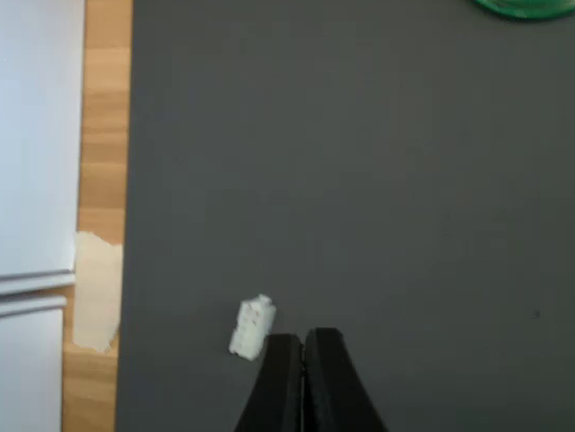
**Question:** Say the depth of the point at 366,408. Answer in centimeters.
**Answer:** 14.0 centimeters.

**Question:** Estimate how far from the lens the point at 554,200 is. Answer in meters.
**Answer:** 0.298 meters.

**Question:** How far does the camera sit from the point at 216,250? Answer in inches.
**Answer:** 13.5 inches.

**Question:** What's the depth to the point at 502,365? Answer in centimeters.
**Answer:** 30.2 centimeters.

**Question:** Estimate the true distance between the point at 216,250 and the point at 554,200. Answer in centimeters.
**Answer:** 16.9 centimeters.

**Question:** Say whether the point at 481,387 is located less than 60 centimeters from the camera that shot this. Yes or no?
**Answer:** Yes.

